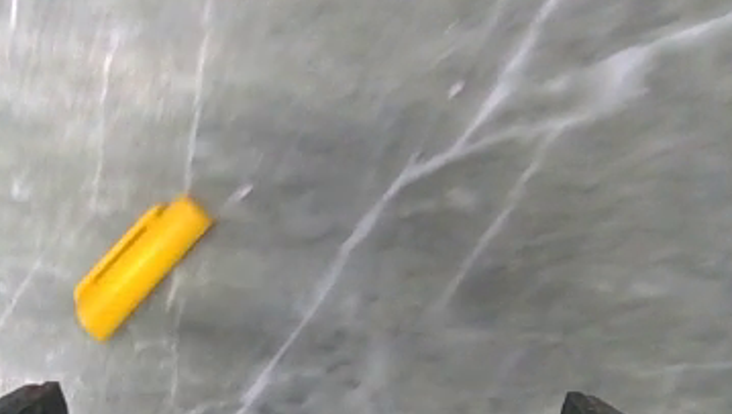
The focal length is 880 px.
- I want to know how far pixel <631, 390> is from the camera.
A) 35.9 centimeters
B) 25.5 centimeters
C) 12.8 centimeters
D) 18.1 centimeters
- B
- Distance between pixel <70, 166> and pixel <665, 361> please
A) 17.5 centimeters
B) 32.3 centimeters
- A
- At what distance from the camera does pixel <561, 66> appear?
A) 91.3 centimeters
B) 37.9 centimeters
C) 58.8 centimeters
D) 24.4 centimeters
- D
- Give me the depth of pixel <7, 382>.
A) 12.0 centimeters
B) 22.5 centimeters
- B
